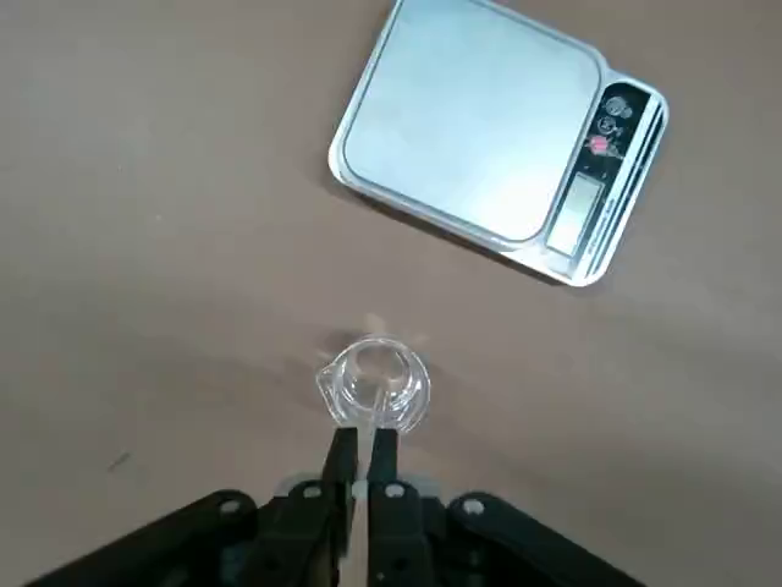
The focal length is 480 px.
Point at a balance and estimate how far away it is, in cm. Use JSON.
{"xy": [493, 127], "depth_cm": 30.4}
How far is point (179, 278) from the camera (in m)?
0.333
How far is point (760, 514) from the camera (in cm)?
34.9
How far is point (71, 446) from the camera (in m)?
0.331
